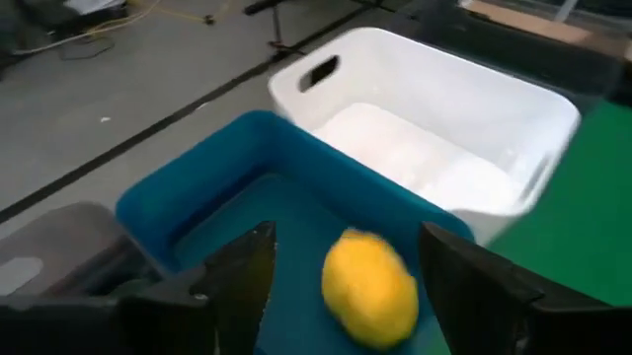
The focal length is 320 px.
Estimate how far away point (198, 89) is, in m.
1.725
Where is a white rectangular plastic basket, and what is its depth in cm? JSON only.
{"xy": [445, 128], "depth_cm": 30.5}
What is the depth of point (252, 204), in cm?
27.1
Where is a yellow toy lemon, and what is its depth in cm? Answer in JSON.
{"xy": [370, 286], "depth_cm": 18.4}
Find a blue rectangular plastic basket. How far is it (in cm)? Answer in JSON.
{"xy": [213, 197], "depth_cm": 25.9}
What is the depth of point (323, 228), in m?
0.257
